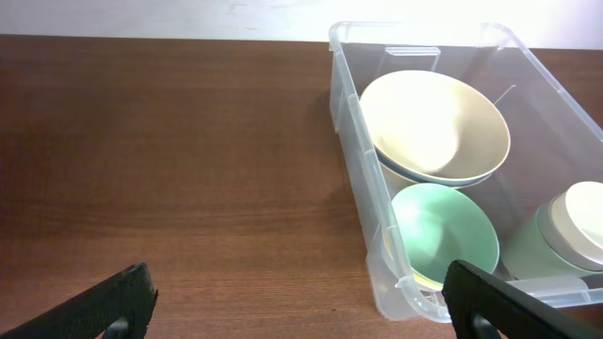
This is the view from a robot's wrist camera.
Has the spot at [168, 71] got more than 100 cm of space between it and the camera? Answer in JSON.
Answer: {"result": false}
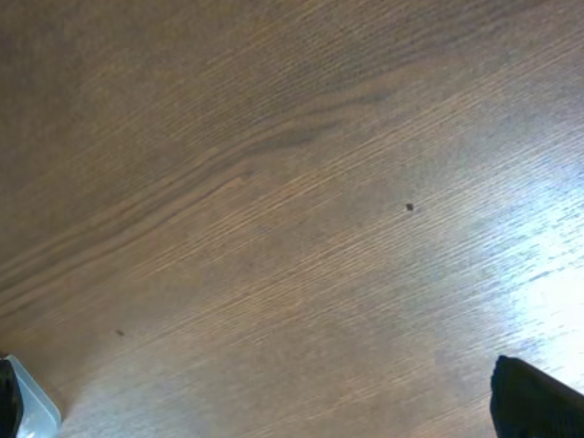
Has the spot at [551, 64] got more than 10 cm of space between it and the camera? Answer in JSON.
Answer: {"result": true}
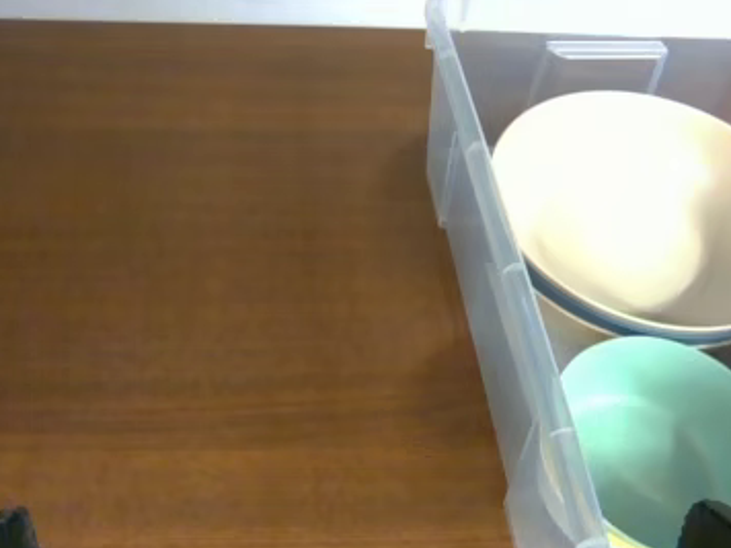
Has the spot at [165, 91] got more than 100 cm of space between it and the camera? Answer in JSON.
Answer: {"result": false}
